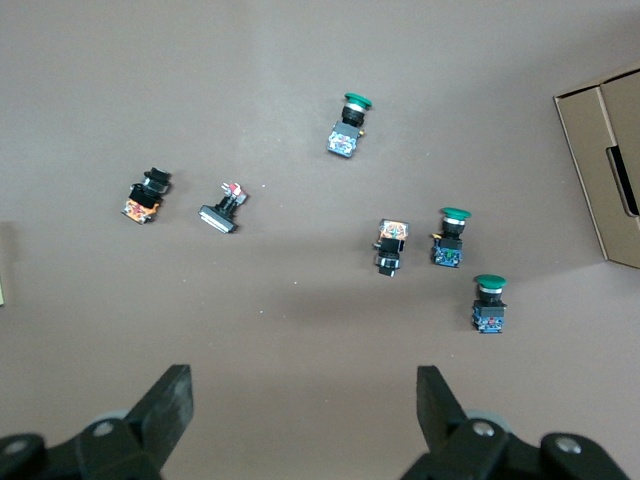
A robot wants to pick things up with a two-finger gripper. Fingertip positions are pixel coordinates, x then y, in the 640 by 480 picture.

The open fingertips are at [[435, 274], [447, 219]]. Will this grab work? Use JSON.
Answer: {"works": false, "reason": "finger_hits_object"}

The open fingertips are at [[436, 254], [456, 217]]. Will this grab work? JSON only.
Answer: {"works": false, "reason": "too_narrow"}

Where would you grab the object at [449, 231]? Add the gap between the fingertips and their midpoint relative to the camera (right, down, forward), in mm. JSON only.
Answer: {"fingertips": [[425, 232], [466, 239]], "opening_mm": 57, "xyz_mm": [171, -7, 536]}

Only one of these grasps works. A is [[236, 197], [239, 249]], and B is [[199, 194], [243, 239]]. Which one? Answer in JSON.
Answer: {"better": "B", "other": "finger_hits_object"}

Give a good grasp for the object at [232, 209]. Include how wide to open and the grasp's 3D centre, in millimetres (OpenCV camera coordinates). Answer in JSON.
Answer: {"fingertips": [[214, 196], [241, 230]], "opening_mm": 60, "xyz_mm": [-132, -39, 538]}

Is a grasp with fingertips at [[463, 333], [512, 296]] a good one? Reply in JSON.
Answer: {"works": true}

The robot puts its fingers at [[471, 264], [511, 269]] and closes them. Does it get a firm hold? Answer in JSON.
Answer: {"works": false, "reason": "misses"}

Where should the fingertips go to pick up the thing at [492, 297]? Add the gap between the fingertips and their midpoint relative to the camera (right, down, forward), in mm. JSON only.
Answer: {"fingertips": [[461, 303], [511, 301]], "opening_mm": 70, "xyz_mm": [233, 87, 548]}

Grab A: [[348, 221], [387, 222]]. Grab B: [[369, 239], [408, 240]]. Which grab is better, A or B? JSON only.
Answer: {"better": "B", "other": "finger_hits_object"}

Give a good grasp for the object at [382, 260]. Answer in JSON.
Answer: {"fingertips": [[362, 243], [413, 245]]}

